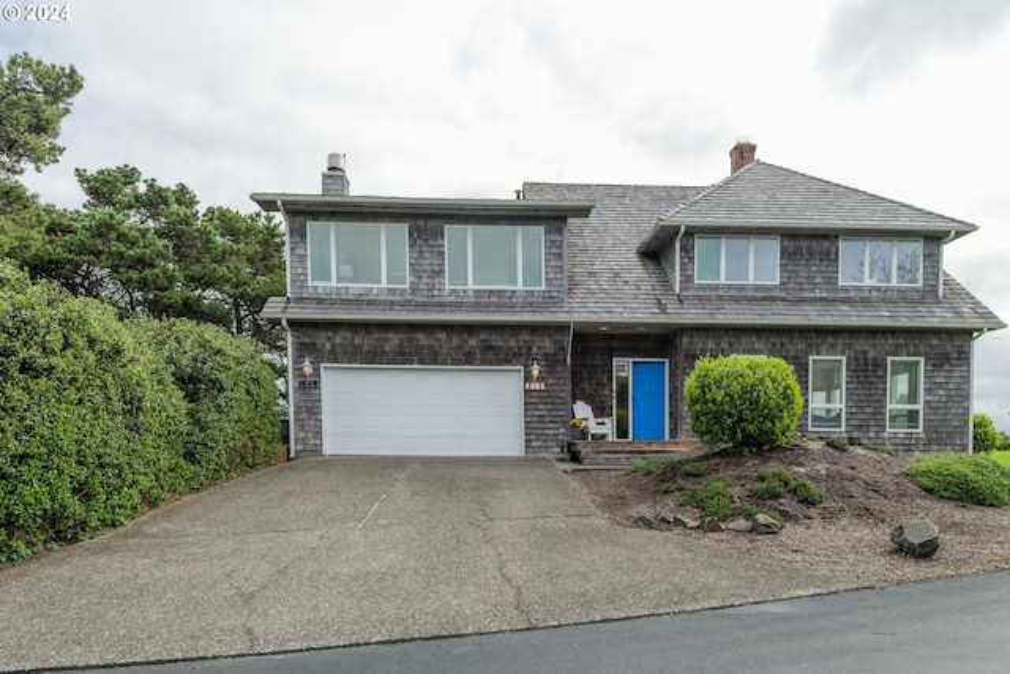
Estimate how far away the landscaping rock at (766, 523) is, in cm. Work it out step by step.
Edge pixels: (751, 525), (782, 525)
Physical span: about 34.6 cm
Apparent span = 782 - 751 = 31 px
Focal length: about 480 px
Depth = focal length * physical span / apparent span = 480 * 34.6 / 31 = 535.7 cm
